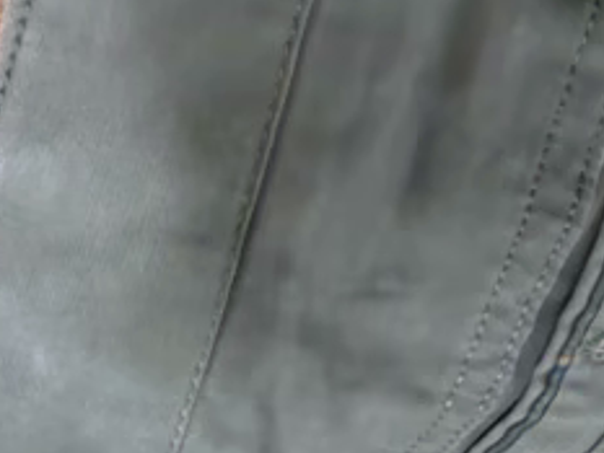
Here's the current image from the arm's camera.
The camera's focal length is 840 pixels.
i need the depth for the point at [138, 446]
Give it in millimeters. 172 millimeters
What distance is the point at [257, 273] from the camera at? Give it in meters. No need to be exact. 0.16 meters
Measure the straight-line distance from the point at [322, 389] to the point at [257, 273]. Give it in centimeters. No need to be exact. 3 centimeters
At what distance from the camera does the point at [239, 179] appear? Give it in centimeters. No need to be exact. 15 centimeters
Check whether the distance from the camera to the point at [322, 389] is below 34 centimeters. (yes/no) Yes
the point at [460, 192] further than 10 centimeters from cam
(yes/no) Yes
